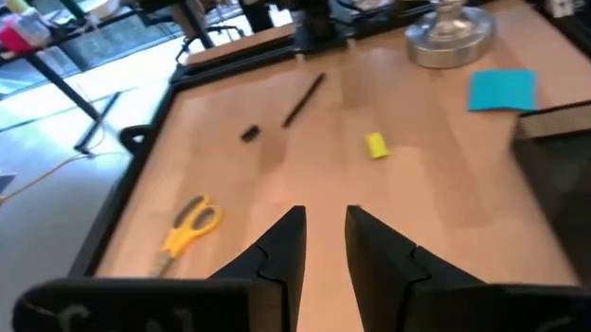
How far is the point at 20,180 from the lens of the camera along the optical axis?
2570mm

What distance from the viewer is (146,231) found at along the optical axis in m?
0.469

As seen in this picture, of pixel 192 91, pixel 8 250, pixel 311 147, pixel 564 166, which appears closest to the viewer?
pixel 564 166

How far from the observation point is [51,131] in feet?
9.820

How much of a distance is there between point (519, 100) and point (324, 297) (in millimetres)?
349

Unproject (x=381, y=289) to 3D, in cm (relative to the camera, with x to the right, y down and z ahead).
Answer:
(2.0, 2.9, 7.1)

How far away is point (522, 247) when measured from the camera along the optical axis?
11.38 inches

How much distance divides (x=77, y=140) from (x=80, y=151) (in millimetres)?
229

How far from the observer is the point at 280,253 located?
0.070 m

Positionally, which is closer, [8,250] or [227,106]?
[227,106]

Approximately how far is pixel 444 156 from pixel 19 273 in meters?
2.413

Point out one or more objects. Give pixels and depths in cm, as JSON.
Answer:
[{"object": "black pen", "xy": [304, 97], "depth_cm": 54.7}]

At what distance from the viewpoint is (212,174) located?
504 mm

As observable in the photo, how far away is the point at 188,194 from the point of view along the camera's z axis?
492 millimetres

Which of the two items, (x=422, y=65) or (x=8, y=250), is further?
(x=8, y=250)

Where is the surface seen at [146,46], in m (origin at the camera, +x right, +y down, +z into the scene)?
(-1.589, -1.270, 3.261)

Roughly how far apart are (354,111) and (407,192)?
0.177 m

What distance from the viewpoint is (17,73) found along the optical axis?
362.5 centimetres
